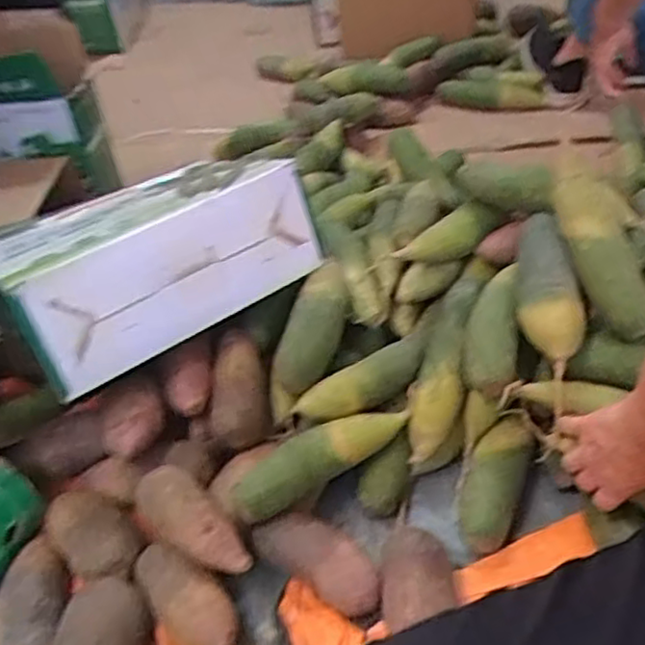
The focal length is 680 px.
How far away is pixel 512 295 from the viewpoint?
749mm

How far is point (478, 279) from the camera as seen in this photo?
83.0 cm

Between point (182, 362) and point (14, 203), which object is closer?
point (182, 362)

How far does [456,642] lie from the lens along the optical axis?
28.1cm

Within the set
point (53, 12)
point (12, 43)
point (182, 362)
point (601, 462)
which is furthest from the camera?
point (12, 43)

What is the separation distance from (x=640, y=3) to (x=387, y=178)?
489mm

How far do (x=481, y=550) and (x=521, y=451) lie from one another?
0.12m

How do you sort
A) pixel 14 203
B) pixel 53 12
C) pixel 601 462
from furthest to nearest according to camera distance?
pixel 53 12, pixel 14 203, pixel 601 462

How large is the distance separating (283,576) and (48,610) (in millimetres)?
233

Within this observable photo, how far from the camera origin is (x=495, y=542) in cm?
71.1

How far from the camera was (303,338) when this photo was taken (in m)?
0.76

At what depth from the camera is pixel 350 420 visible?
2.473 ft

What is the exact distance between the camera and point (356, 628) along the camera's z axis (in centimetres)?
66.5

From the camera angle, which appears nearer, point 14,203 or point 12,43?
point 14,203

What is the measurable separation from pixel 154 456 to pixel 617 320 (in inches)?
20.56

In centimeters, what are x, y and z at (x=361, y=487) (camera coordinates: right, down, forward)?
(4.3, 18.0, 74.3)

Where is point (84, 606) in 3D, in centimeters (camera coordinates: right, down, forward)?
(-22.4, 26.6, 63.9)

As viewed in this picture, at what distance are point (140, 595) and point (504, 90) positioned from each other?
1277 mm

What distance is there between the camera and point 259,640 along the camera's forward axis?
2.182 ft

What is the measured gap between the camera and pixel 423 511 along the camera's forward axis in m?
0.77

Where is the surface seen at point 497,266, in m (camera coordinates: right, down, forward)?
(0.214, -0.069, 0.834)

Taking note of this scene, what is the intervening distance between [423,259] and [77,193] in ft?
2.24

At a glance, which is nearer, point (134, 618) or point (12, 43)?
point (134, 618)
